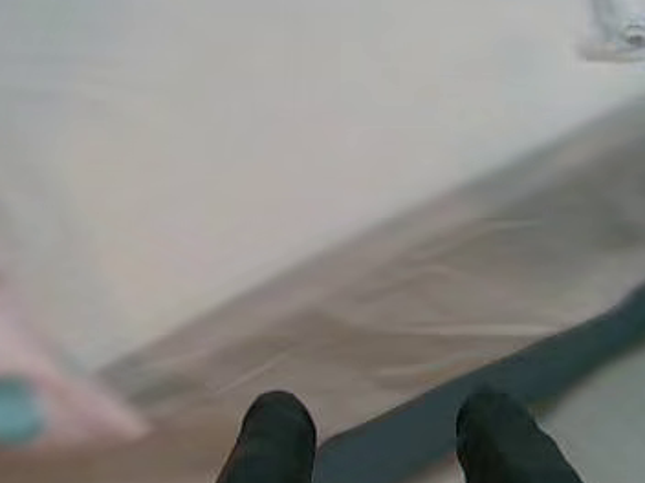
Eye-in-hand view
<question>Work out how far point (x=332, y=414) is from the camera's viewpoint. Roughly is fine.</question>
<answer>About 65 cm.</answer>
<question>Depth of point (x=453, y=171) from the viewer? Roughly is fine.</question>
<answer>About 62 cm.</answer>
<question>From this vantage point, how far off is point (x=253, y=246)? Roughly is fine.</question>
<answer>About 58 cm.</answer>
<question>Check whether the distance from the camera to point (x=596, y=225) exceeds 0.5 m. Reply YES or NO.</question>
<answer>YES.</answer>
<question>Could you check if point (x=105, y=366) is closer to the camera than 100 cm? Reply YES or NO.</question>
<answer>YES.</answer>
